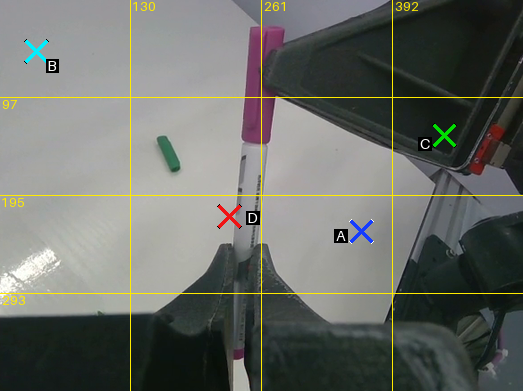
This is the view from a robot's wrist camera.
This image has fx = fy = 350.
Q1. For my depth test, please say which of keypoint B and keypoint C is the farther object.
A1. keypoint B

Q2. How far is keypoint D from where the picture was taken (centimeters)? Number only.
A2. 36.6

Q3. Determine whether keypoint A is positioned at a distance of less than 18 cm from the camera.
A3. no

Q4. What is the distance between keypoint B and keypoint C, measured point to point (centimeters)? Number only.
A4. 41.0

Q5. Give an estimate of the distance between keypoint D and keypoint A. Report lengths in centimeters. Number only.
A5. 18.6

